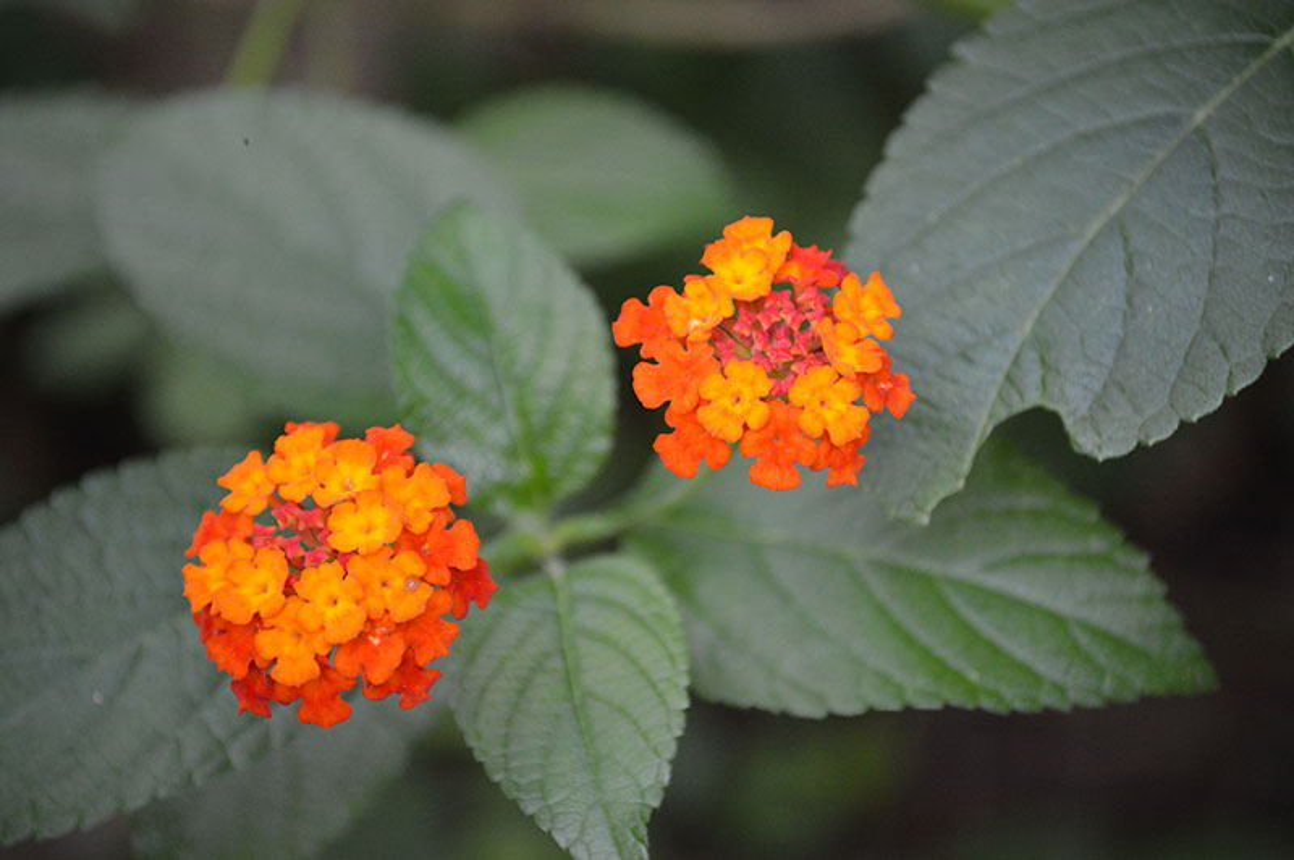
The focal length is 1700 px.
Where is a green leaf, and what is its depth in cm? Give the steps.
Position in the image: (911, 597)
Edges: (630, 543), (1197, 645)
Apparent size = sqrt((1197 - 630)**2 + (645 - 543)**2) = 576 px
Physical size ~ 5.3 cm
Depth = focal length * physical size / apparent size = 1700 * 5.3 / 576 = 15.6 cm
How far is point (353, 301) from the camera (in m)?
0.187
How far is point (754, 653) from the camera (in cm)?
15.8
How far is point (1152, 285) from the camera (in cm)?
14.3
